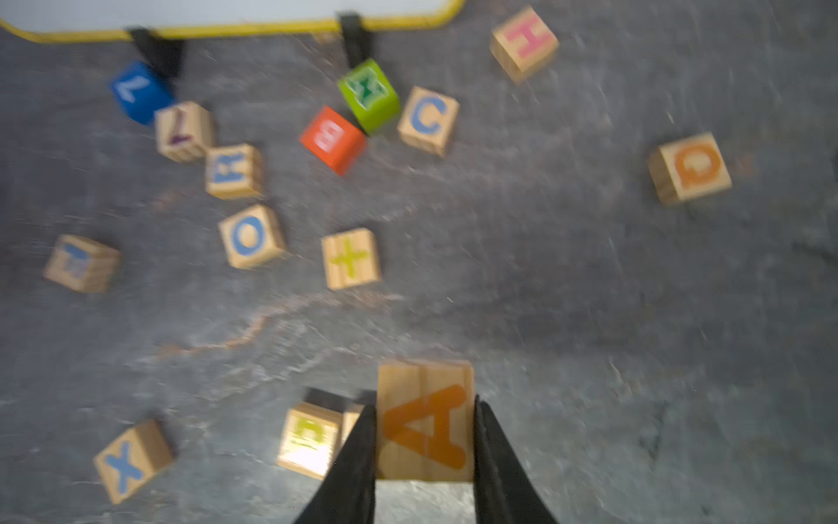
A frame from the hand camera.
To drop the solid blue cube located at [141, 90] out of the shot soonest, which way should the camera pan, right or left?
right

Turn the image a quarter turn anticlockwise: which of the block located at [426, 390] or the solid blue cube located at [141, 90] is then nearer the right-hand edge?
the block

Measured horizontally, which is nearer the left border of the photo: the block located at [426, 390] or the solid blue cube located at [141, 90]?
the solid blue cube

